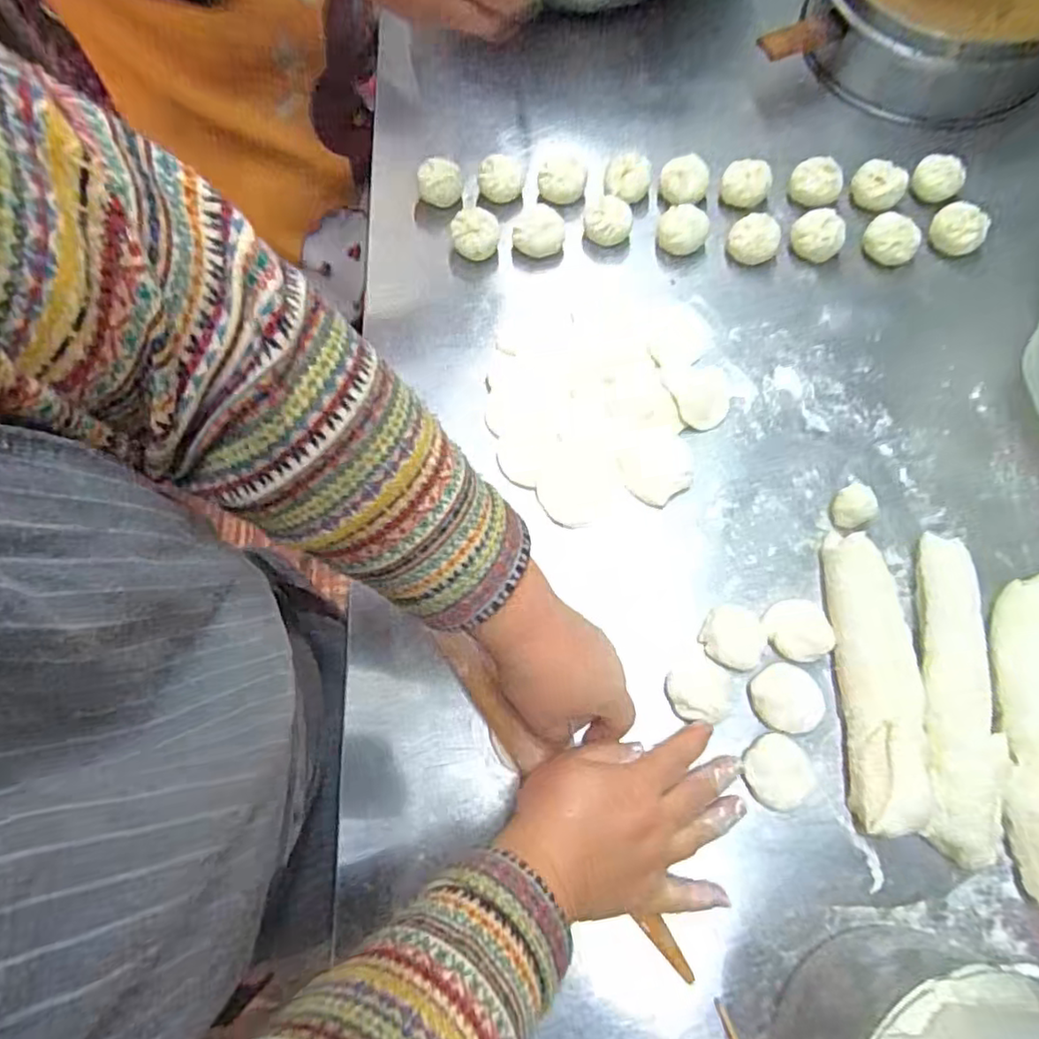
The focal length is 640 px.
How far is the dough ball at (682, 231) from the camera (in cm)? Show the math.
Opposite edges: (656, 231), (709, 231)
Physical span ≈ 4.6 cm
Span in the image = 709 - 656 = 53 px
Distance = focal length · physical span / span in the image = 640 · 4.6 / 53 = 55.5 cm
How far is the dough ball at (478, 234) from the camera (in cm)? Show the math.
Opposite edges: (475, 206), (475, 262)
Physical span ≈ 4.8 cm
Span in the image = 262 - 206 = 56 px
Distance = focal length · physical span / span in the image = 640 · 4.8 / 56 = 54.9 cm
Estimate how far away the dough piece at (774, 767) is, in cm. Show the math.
Opposite edges: (779, 733), (779, 812)
Physical span ≈ 5.1 cm
Span in the image = 812 - 733 = 79 px
Distance = focal length · physical span / span in the image = 640 · 5.1 / 79 = 41.3 cm
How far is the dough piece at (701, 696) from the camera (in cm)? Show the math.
Opposite edges: (664, 691), (730, 691)
Physical span ≈ 4.5 cm
Span in the image = 730 - 664 = 66 px
Distance = focal length · physical span / span in the image = 640 · 4.5 / 66 = 43.6 cm
